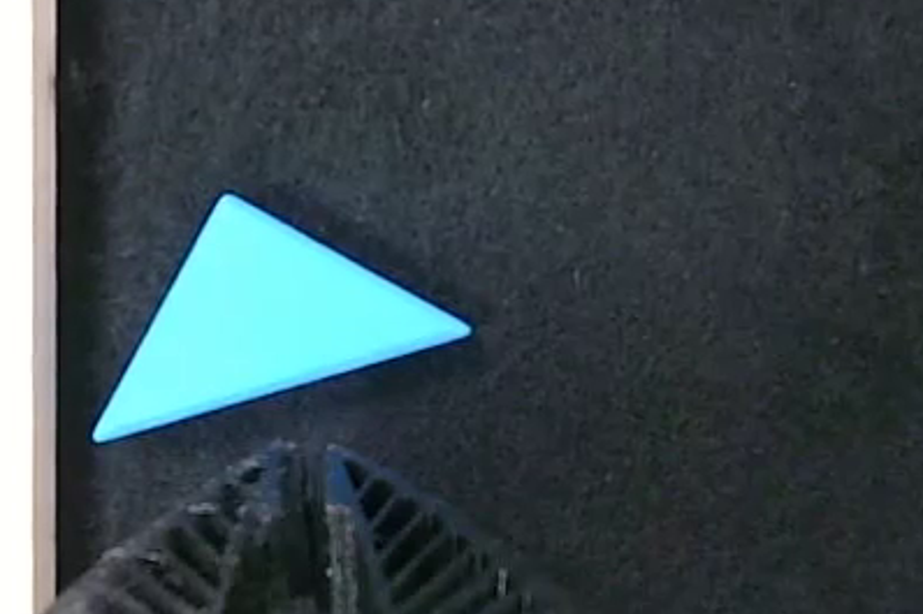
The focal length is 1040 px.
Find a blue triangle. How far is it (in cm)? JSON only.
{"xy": [265, 313], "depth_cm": 12.5}
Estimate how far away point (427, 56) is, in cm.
13.2
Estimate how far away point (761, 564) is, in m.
0.137
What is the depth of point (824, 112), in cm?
13.3
